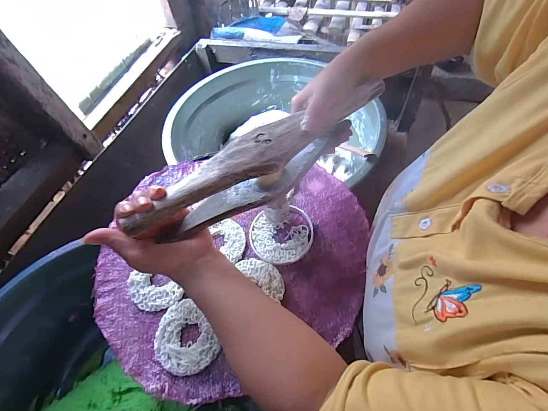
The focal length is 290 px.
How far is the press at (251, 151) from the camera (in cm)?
31.7
